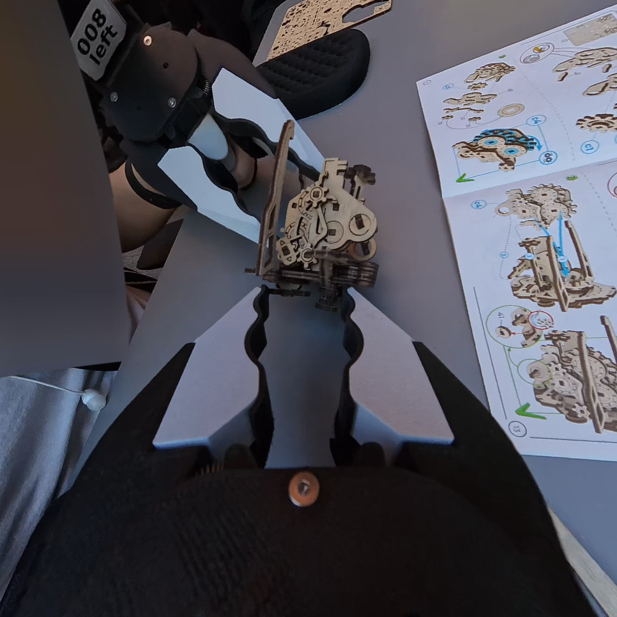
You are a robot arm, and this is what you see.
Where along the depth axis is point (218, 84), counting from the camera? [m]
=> Looks like 0.165 m.
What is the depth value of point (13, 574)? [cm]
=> I'd estimate 15.9 cm.
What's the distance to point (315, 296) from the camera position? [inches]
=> I'd estimate 7.3 in.
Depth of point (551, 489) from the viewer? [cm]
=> It's roughly 10.5 cm from the lens.
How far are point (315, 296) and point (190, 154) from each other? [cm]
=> The distance is about 12.5 cm.
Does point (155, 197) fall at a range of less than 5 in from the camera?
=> No
